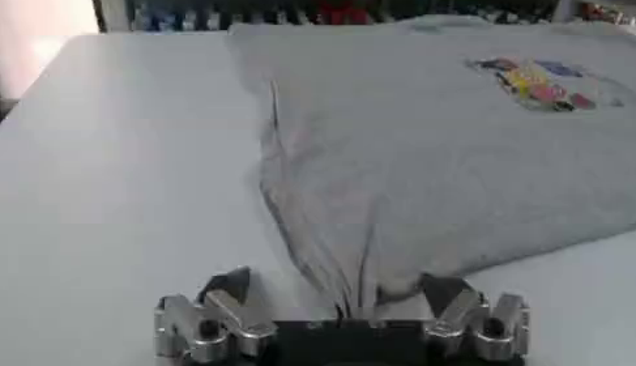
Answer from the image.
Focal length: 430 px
Which is further into the scene, the spot at pixel (318, 239) or the spot at pixel (537, 161)? The spot at pixel (537, 161).
Do you think the spot at pixel (209, 80) or the spot at pixel (128, 315) is closer to the camera? The spot at pixel (128, 315).
Range to the spot at pixel (391, 181)? 11.9 inches.
Find the distance between the spot at pixel (537, 161) and the spot at pixel (508, 209). 3.0 inches.
For this image, determine the depth of the spot at pixel (186, 203). 11.1 inches.
